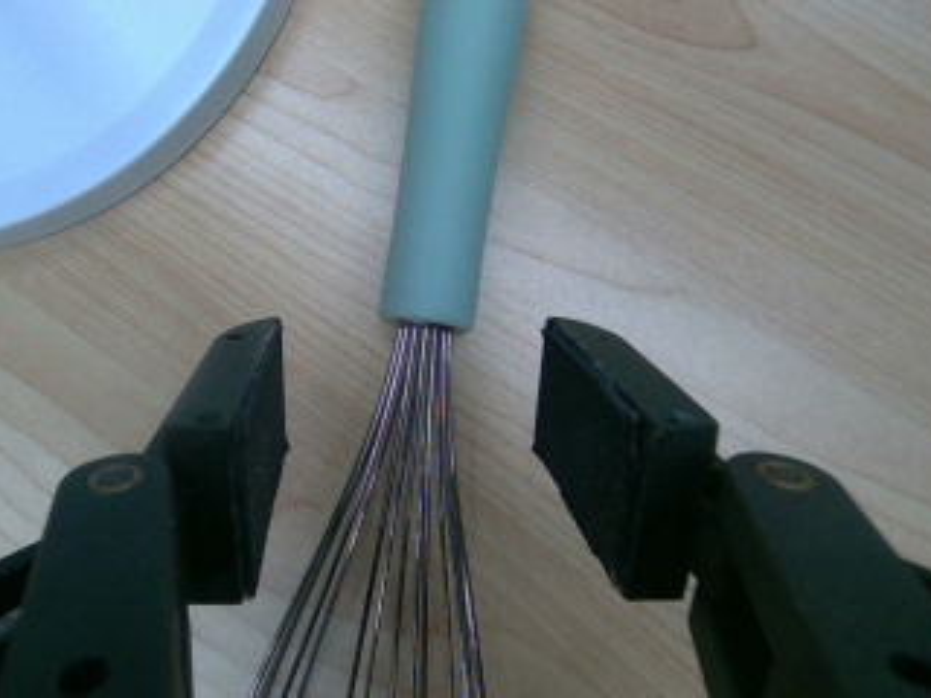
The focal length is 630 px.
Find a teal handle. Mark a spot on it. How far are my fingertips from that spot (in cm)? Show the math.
Where the fingertips would meet: at (426, 385), depth ~ 11.2 cm
Teal handle: at (469, 30), depth ~ 13.9 cm
Ahead = object depth - fingertip depth = 13.9 - 11.2 = 2.7 cm
Right of the fingertips ~ 1.2 cm
Down from the fingertips ~ -7.7 cm
Straight-line distance = sqrt(ahead**2 + right**2 + down**2) = sqrt(2.7**2 + 1.2**2 + (-7.7)**2) = 8.2 cm
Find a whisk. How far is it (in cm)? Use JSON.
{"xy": [376, 635], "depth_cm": 15.9}
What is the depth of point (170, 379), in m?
0.168
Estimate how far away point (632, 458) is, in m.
0.076
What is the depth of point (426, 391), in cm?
13.7
